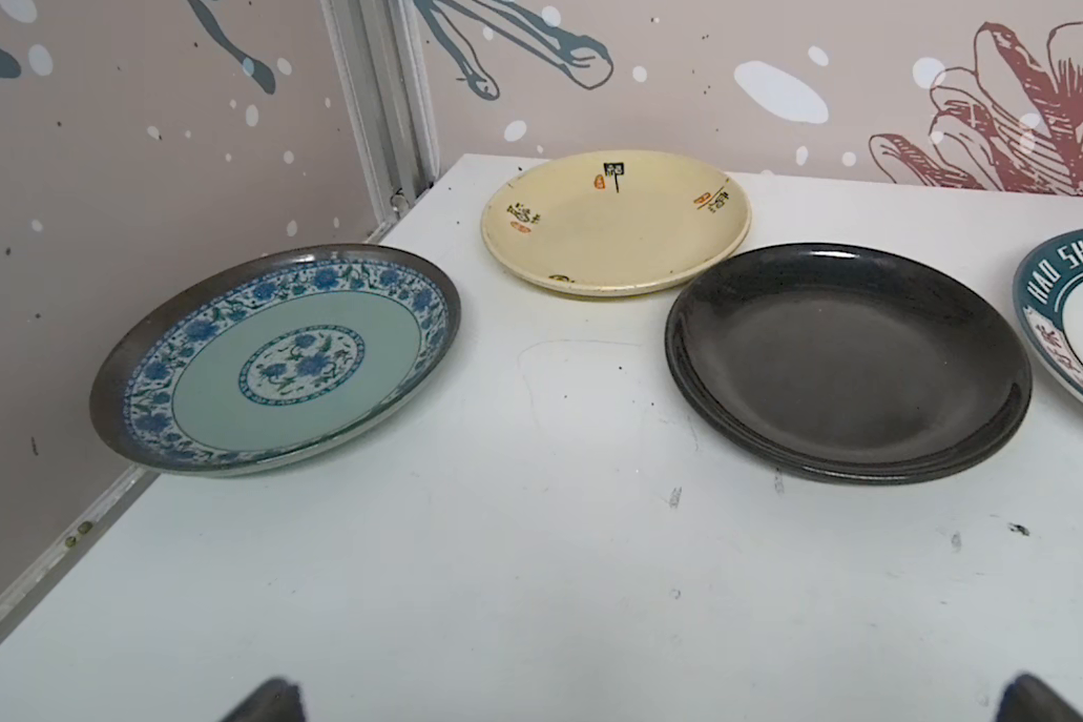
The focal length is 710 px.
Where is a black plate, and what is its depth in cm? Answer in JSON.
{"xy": [848, 359], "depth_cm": 30.6}
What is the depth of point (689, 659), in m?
0.21
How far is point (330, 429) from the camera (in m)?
0.29
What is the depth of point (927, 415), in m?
0.28
